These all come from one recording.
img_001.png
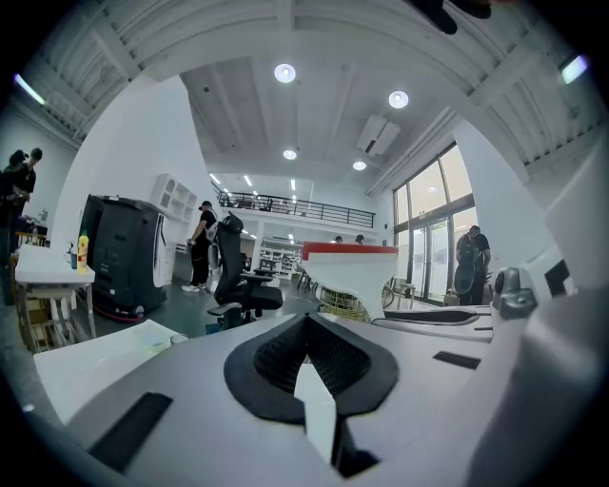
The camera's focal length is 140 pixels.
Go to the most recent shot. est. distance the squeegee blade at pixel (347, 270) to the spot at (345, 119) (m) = 6.13
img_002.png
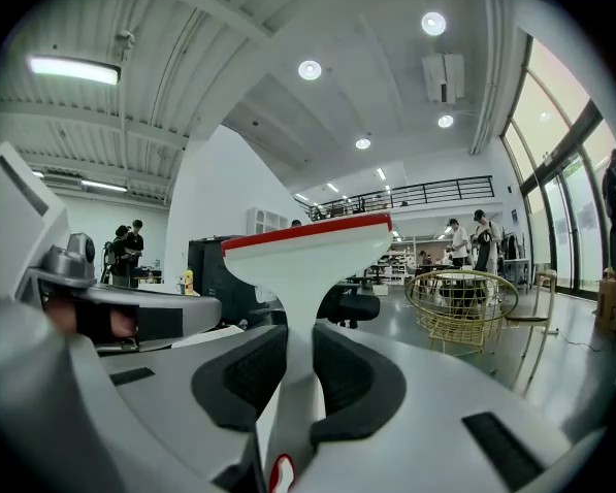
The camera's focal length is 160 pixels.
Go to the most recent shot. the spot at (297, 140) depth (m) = 6.05
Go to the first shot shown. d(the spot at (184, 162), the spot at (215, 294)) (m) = 3.01
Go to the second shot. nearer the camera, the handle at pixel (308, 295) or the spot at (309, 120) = handle at pixel (308, 295)
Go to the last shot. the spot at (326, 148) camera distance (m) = 6.46
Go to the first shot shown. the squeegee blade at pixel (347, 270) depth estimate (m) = 0.14
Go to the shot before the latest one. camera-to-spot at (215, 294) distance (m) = 1.00
